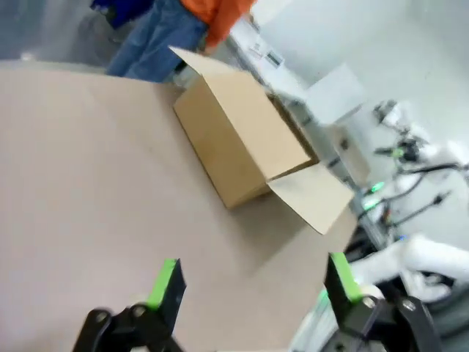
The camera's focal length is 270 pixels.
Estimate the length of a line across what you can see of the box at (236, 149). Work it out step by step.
Actual size ≈ 18.7 cm
Edges: (208, 174), (278, 114)
Size in pixels = √((278 − 208)² + (174 − 114)²) = 92 px
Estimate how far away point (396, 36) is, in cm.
237.7
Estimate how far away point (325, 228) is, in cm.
43.8
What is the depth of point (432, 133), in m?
2.446
